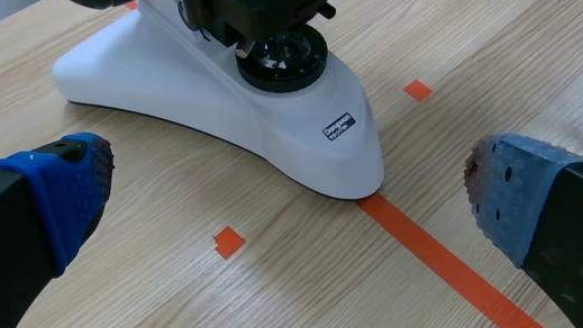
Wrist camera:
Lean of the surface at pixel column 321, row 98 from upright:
60 degrees
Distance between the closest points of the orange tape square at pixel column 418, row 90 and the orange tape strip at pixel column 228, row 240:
0.196m
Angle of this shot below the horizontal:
57 degrees
